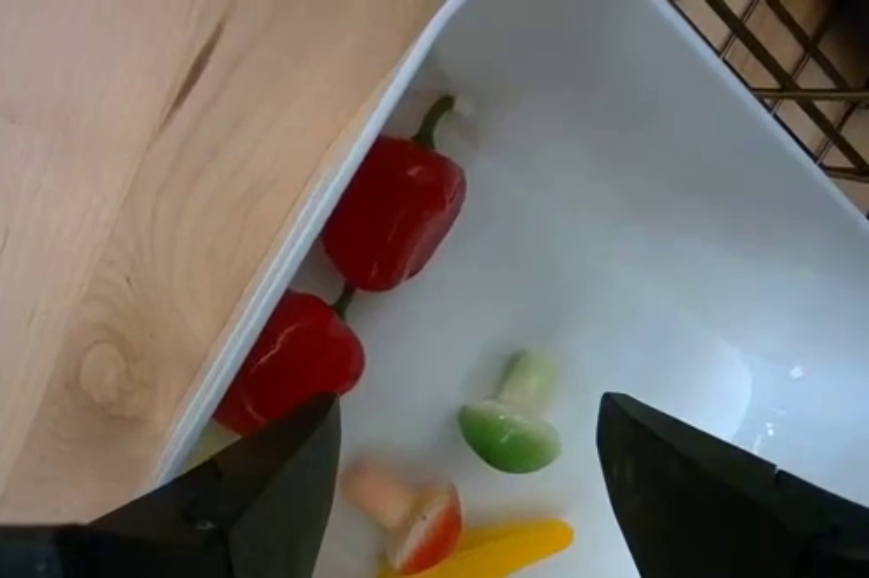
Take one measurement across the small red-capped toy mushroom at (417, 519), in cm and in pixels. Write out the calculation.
Actual size ≈ 3.3 cm
Edges: (384, 469), (443, 557)
Size in the image = √((443 - 384)² + (557 - 469)²) = 106 px
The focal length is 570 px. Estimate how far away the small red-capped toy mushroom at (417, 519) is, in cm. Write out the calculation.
Depth = focal length × actual size / size in the image = 570 × 3.3 / 106 = 17.7 cm
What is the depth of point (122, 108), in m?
0.125
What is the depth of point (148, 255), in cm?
13.4
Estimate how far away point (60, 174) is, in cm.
12.4
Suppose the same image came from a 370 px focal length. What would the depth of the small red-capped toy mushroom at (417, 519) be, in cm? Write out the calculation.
Depth = focal length × actual size / size in the image = 370 × 3.3 / 106 = 11.5 cm
